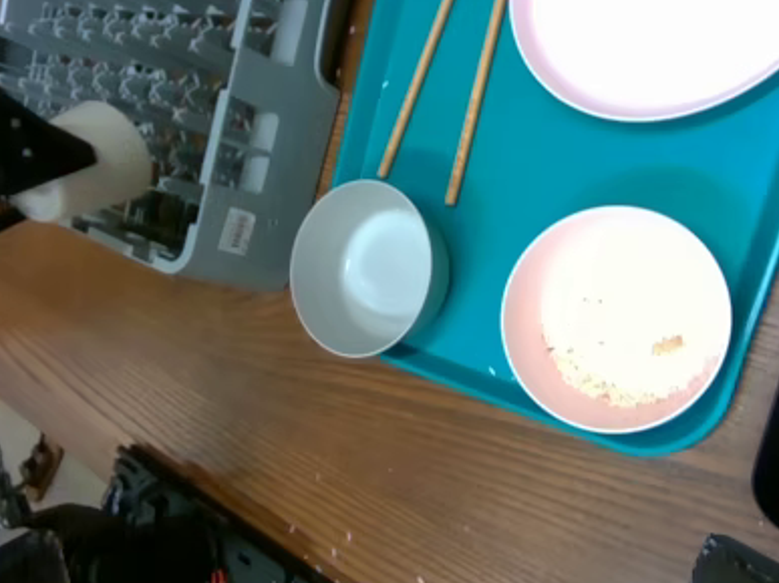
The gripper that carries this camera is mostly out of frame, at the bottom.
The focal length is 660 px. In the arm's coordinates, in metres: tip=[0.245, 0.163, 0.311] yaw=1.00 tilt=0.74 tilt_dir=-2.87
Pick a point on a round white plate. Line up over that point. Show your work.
Round white plate: pixel (651, 43)
Where the gripper would land: (701, 411)
Gap right in the picture ≈ -0.025 m
Gap up in the picture ≈ 0.211 m
Picture right, in the arm's axes = (cos(yaw), sin(yaw)) = (cos(1.00), sin(1.00)) = (0.540, 0.841)
Picture up, in the arm's axes = (-sin(yaw), cos(yaw)) = (-0.841, 0.540)
Move = gap right × picture right + gap up × picture up = -0.025 × (0.540, 0.841) + 0.211 × (-0.841, 0.540) = (-0.191, 0.093) m
New position = tip + move = (0.245, 0.163) + (-0.191, 0.093) = (0.054, 0.256) m
Distance to move = √((-0.191)² + 0.093²) = 0.212 m
Lined up before the move (within 0.02 m)? 0.212 ≥ 0.02, so no
